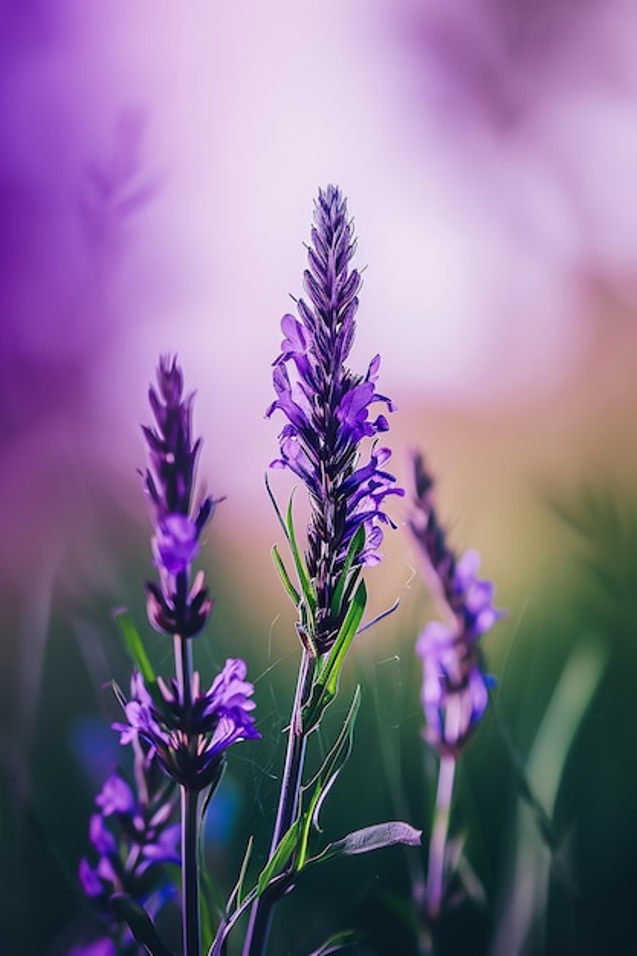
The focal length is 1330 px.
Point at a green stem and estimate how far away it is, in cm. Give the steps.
Position in the image: (283, 808)
Endpoints: (255, 955), (310, 655)
Span in pixels = √((310 - 255)² + (955 - 655)²) = 305 px
Actual span ≈ 4.1 cm
Distance from the camera = focal length × actual span / span in pixels = 1330 × 4.1 / 305 = 17.9 cm
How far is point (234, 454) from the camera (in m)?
0.234
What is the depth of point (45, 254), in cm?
24.5
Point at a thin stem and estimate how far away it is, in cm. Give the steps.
Position in the image: (440, 836)
Endpoints: (431, 920), (448, 755)
Span in pixels = √((448 - 431)² + (920 - 755)²) = 166 px
Actual span ≈ 2.7 cm
Distance from the camera = focal length × actual span / span in pixels = 1330 × 2.7 / 166 = 21.6 cm
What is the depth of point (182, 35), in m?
0.238
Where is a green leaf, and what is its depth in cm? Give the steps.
Position in the image: (327, 778)
Endpoints: (295, 868), (359, 686)
Span in pixels = √((359 - 295)² + (868 - 686)²) = 193 px
Actual span ≈ 2.7 cm
Distance from the camera = focal length × actual span / span in pixels = 1330 × 2.7 / 193 = 18.6 cm
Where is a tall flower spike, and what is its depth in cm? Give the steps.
Position in the image: (332, 416)
Endpoints: (323, 191), (327, 649)
Span in pixels = √((327 - 323)² + (649 - 191)²) = 458 px
Actual span ≈ 6.2 cm
Distance from the camera = focal length × actual span / span in pixels = 1330 × 6.2 / 458 = 18.0 cm
